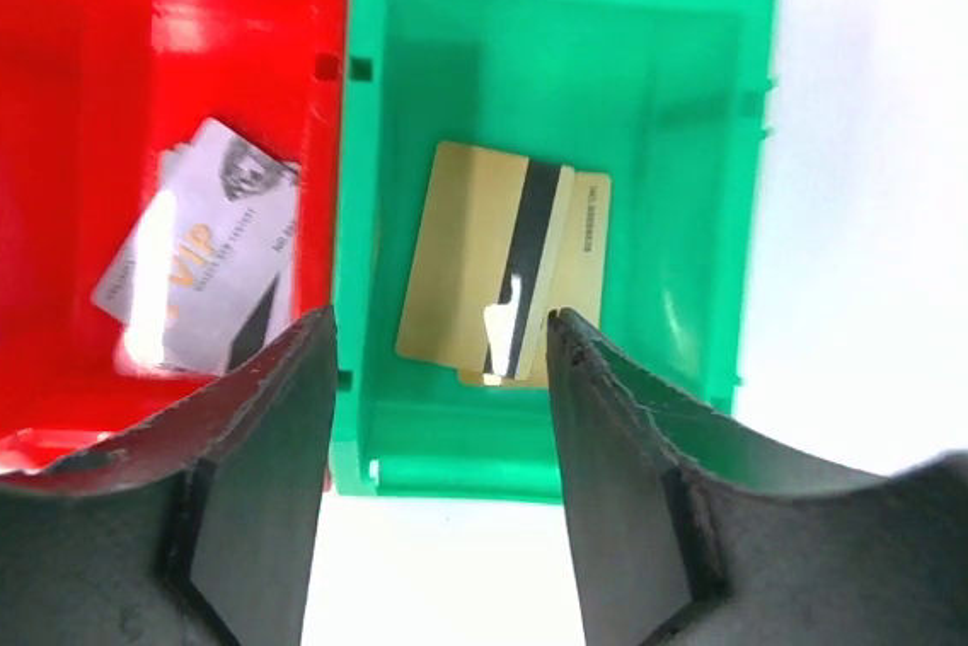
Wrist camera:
Is the breadth of the tan card at pixel (498, 195) smaller than 12 centimetres?
yep
Give the true size of the tan card at pixel (498, 195) along its longest axis. Roughly is fine.
roughly 9 centimetres
How much distance separates the camera from the tan card at pixel (498, 195)? Roughly is fine.
roughly 29 centimetres
